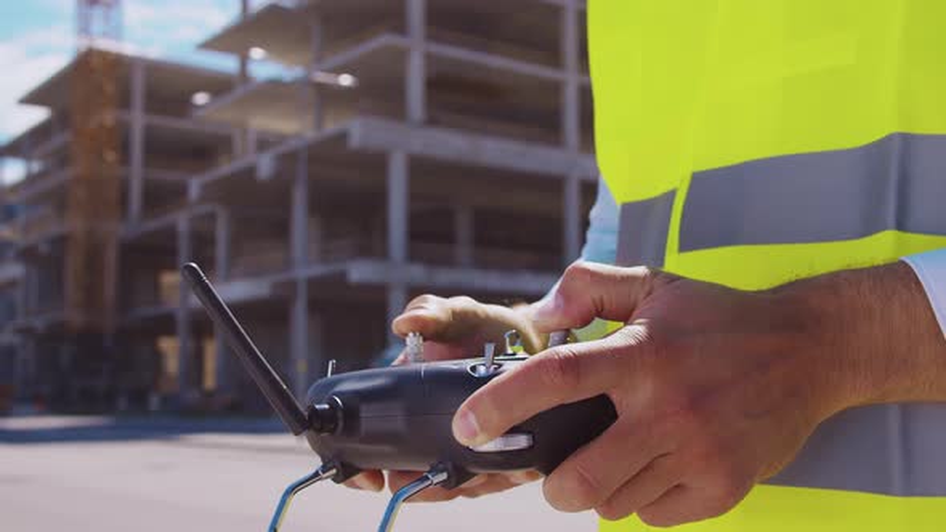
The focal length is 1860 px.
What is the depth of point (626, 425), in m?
0.938
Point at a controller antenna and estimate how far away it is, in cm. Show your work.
Location: (247, 351)
Edges: (185, 265), (303, 431)
Apparent size = sqrt((303 - 185)**2 + (431 - 265)**2) = 204 px
Actual size ~ 10.8 cm
Depth = focal length * actual size / apparent size = 1860 * 10.8 / 204 = 98.5 cm
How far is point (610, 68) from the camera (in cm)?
131.9
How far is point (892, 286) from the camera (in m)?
0.976
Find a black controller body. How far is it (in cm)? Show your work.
Location: (425, 420)
Edges: (310, 407), (602, 430)
Apparent size = sqrt((602 - 310)**2 + (430 - 407)**2) = 293 px
Actual size ~ 15.6 cm
Depth = focal length * actual size / apparent size = 1860 * 15.6 / 293 = 99.0 cm
